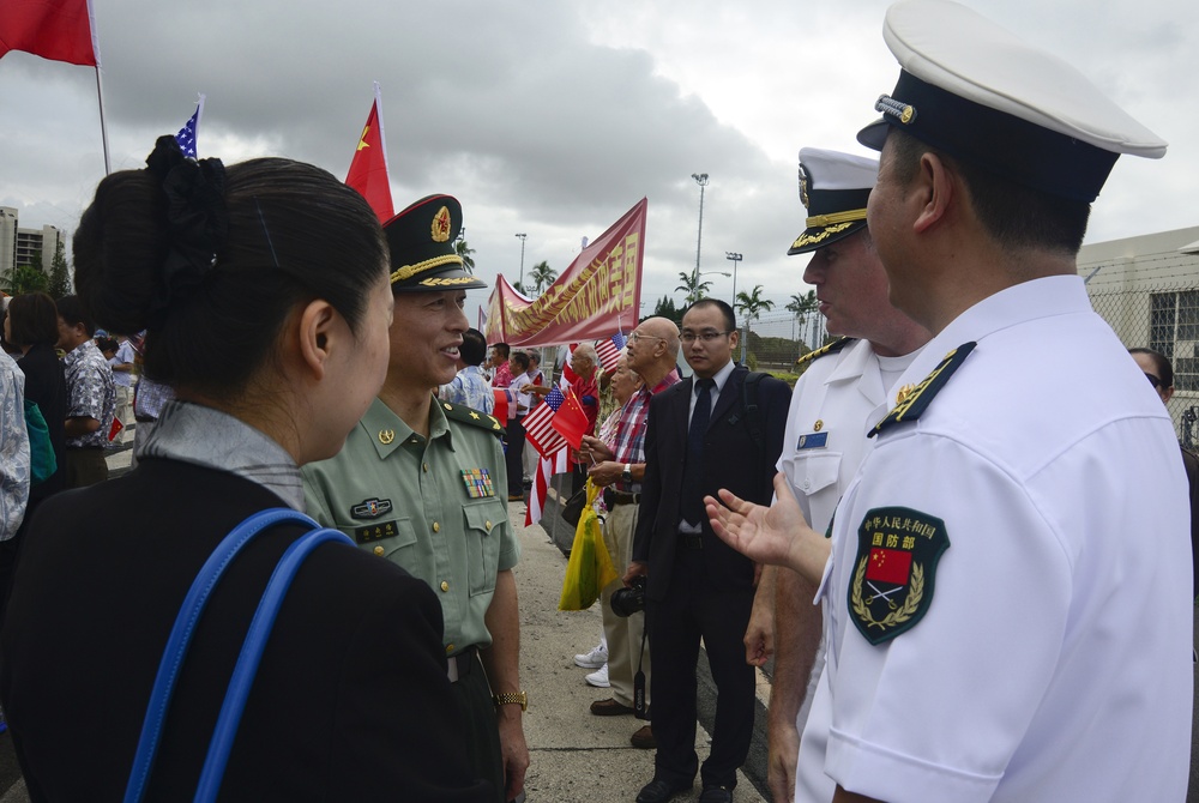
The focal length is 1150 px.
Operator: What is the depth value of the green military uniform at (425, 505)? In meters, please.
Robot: approximately 2.523 meters
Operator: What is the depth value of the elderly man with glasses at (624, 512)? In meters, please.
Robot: approximately 4.448 meters
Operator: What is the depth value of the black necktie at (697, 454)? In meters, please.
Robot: approximately 3.750 meters
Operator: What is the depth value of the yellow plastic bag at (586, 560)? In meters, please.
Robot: approximately 4.314 meters
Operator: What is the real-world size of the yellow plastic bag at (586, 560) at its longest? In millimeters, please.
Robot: approximately 467 millimeters
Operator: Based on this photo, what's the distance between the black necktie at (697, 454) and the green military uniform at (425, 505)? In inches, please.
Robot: approximately 55.7 inches
